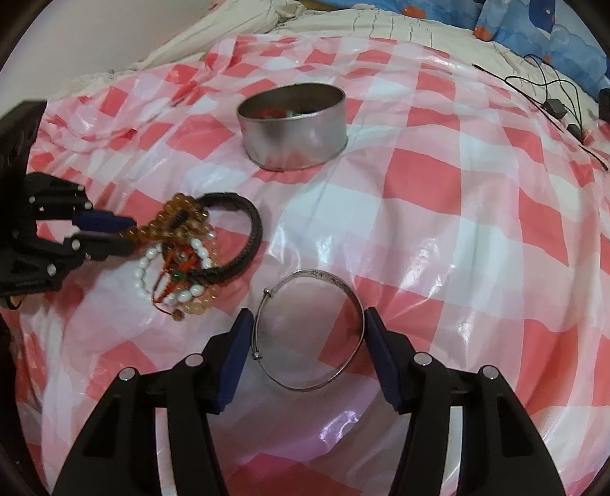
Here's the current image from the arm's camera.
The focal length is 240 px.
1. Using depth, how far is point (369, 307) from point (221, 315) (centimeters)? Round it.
Around 8 cm
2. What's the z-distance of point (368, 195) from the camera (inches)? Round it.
Around 6 in
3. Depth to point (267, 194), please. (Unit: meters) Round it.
Around 0.18 m
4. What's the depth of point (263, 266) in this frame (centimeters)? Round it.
Around 14 cm
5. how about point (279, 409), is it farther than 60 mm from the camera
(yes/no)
Yes
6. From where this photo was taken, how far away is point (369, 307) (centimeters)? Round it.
Around 11 cm
